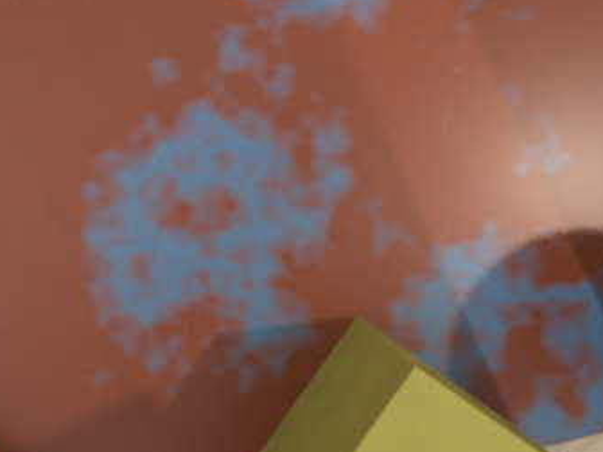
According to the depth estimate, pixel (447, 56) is 24.3 cm from the camera.
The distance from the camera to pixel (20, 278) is 23.2 cm.
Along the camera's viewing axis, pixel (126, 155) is 23.4 cm out.
